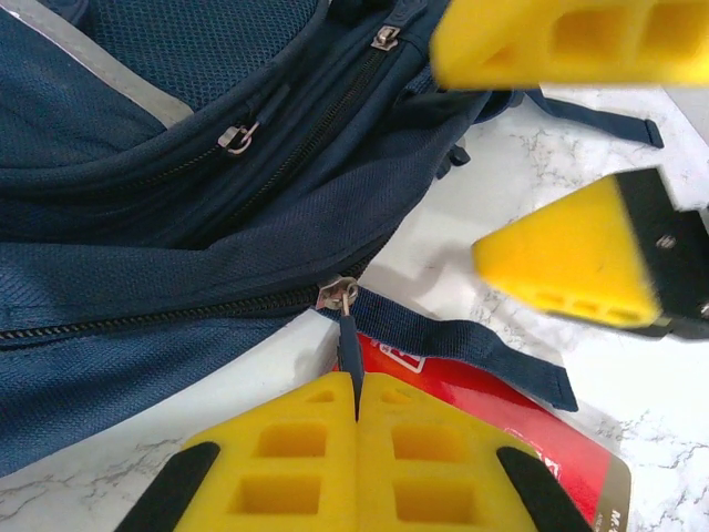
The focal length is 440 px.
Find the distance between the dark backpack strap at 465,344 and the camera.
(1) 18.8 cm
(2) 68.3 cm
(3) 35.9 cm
(1)
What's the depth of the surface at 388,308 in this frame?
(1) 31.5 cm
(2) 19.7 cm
(2)
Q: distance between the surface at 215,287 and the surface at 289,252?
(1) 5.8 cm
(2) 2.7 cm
(2)
